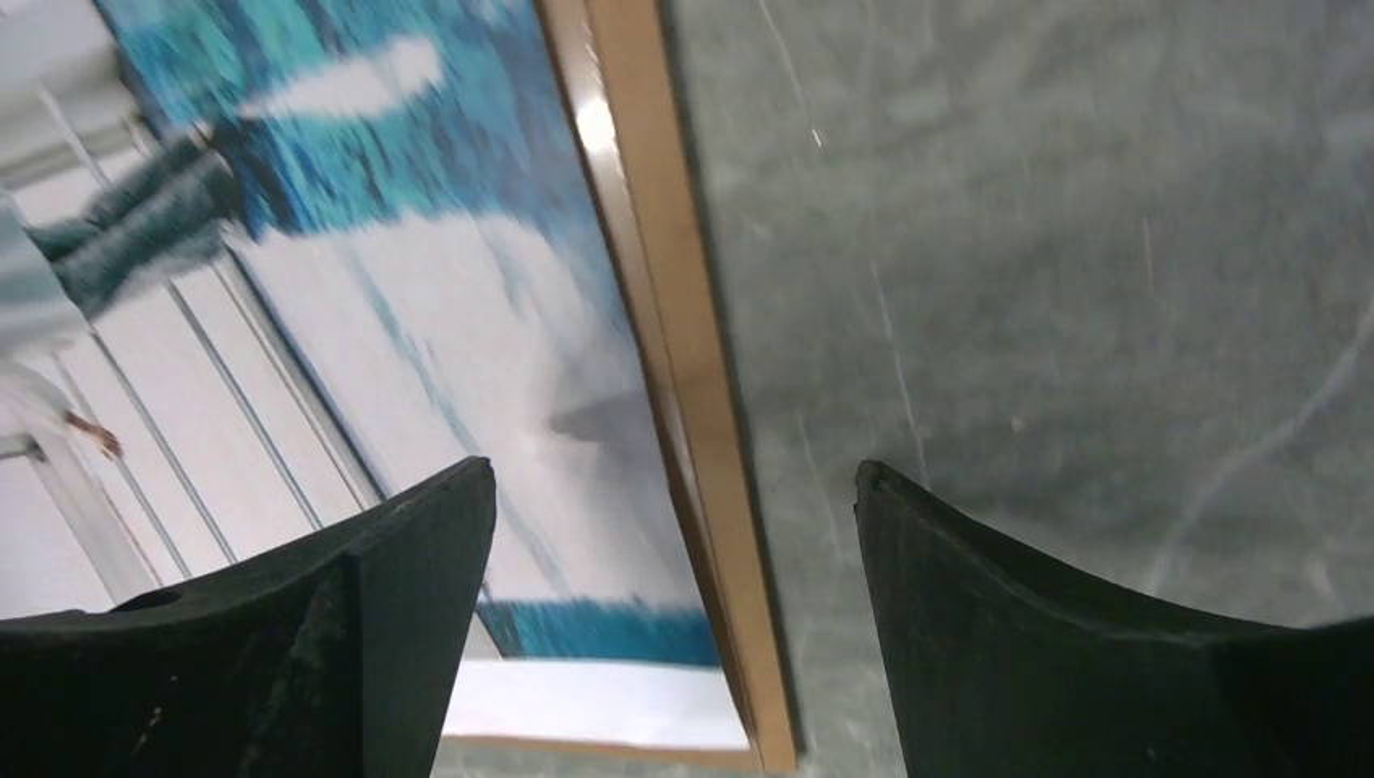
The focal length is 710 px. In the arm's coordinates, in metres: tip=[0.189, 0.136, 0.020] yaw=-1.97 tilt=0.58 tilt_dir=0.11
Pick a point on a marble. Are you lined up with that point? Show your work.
Marble: at (1037, 193)
Where the gripper would land: (690, 450)
Error right in the picture ≈ 0.064 m
Error up in the picture ≈ 0.059 m
Picture right, in the arm's axes = (cos(yaw), sin(yaw)) = (cos(-1.97), sin(-1.97)) = (-0.389, -0.921)
Picture up, in the arm's axes = (-sin(yaw), cos(yaw)) = (0.921, -0.389)
Move = error right × picture right + error up × picture up = 0.064 × (-0.389, -0.921) + 0.059 × (0.921, -0.389) = (0.029, -0.082) m
Goal = tip + move = (0.189, 0.136) + (0.029, -0.082) = (0.218, 0.054) m
Distance to move = √(0.029² + (-0.082)²) = 0.087 m
Lined up (within 0.02 m)? 0.087 ≥ 0.02, so no
